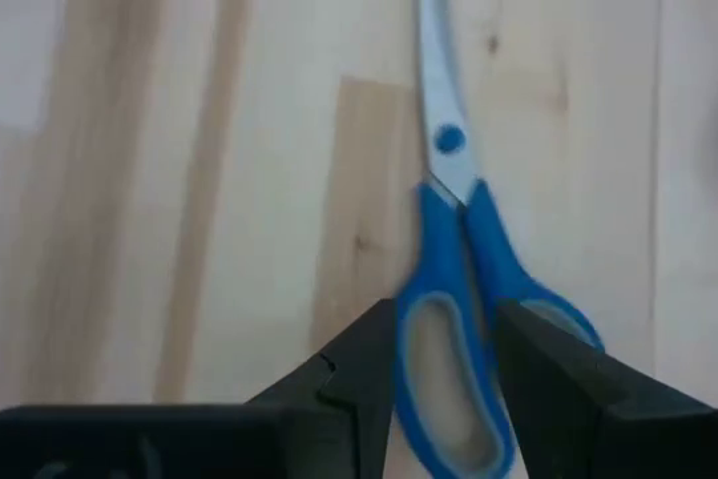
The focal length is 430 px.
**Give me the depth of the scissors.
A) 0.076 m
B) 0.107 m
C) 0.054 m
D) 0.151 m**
D

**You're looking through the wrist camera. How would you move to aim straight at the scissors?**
right by 0.009 m, up by 0.010 m

